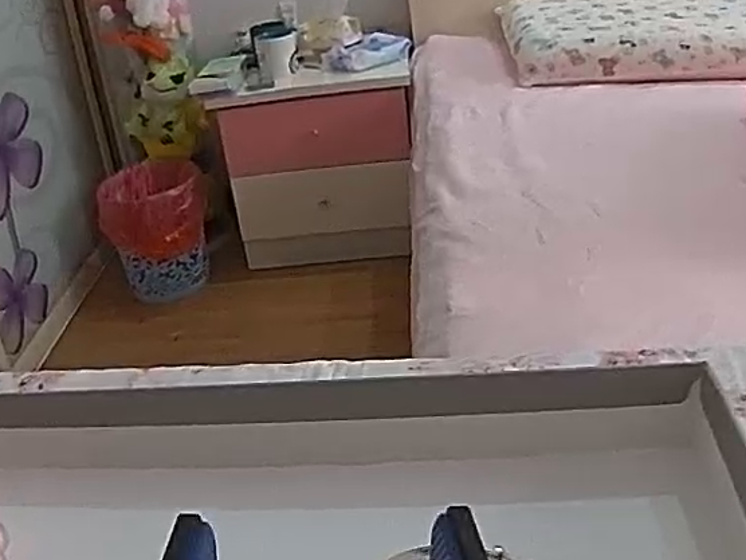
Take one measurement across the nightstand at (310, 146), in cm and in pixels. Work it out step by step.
Real span ≈ 46.2 cm
Endpoints: (304, 70), (320, 263)
Span in pixels = √((320 - 304)² + (263 - 70)²) = 194 px
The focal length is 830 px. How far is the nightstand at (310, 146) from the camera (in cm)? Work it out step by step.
Depth = focal length × real span / span in pixels = 830 × 46.2 / 194 = 197.7 cm
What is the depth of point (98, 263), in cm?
214.1
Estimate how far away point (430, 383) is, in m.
0.263
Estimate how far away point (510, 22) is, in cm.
170.8
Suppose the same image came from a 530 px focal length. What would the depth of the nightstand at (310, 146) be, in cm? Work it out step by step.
Depth = focal length × real span / span in pixels = 530 × 46.2 / 194 = 126.2 cm
